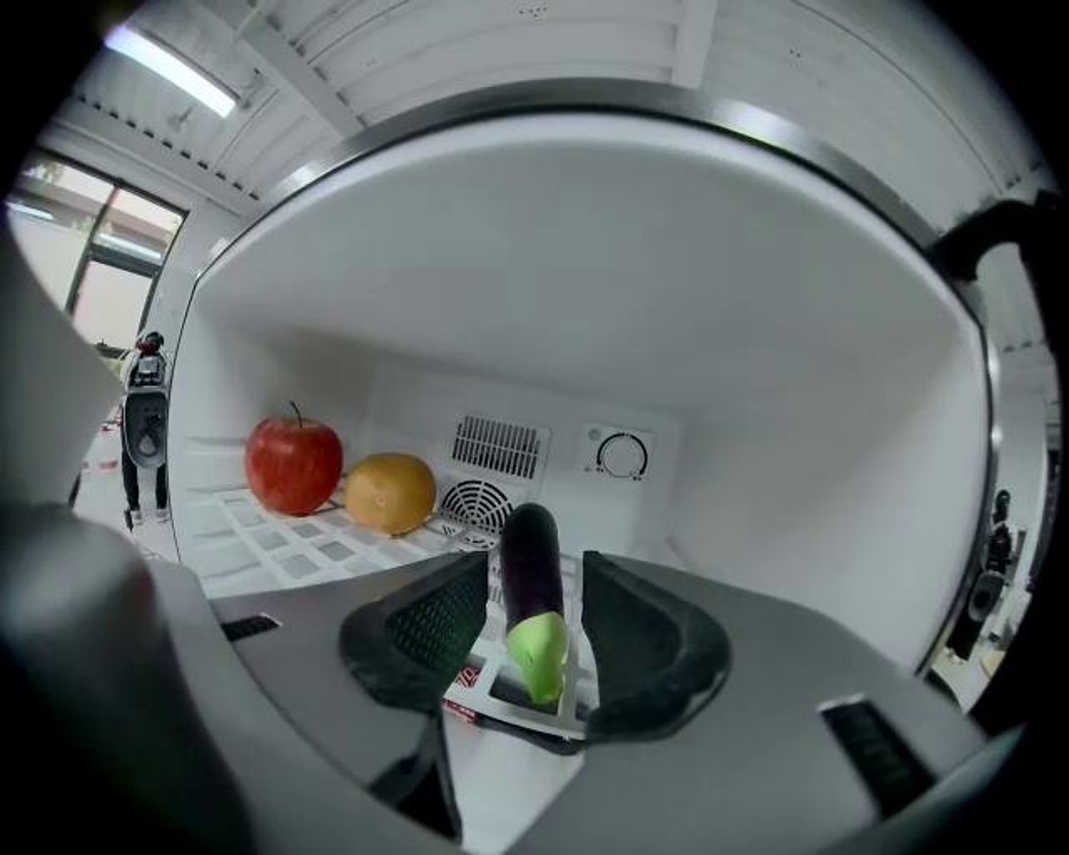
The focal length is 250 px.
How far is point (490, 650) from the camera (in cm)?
9.6
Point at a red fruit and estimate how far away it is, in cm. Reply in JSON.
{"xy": [313, 453], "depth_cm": 14.6}
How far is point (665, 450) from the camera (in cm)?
20.8
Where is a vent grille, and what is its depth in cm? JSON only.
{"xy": [498, 446], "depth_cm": 24.1}
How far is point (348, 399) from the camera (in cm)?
24.1
